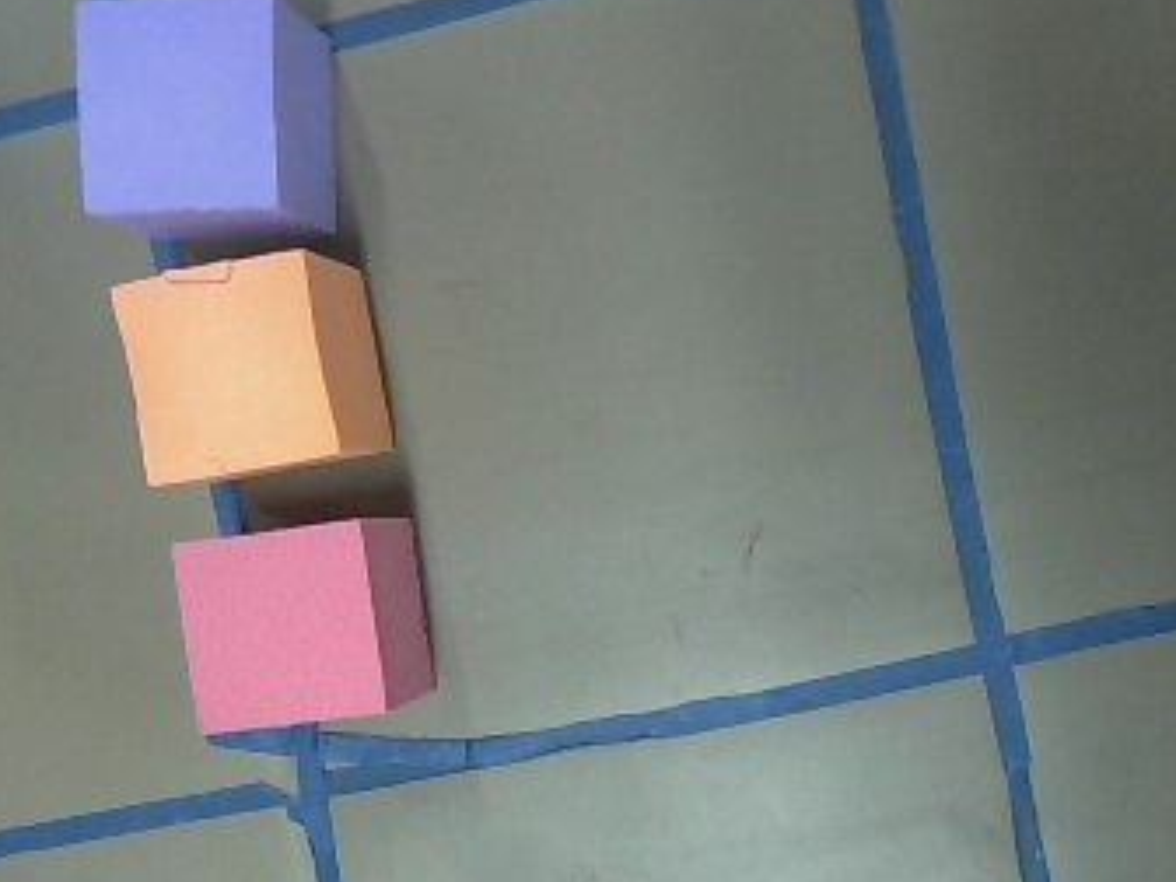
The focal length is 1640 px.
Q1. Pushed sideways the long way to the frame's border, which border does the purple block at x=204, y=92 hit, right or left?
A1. right

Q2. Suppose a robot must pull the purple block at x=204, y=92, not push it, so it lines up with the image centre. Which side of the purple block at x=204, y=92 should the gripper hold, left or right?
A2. right

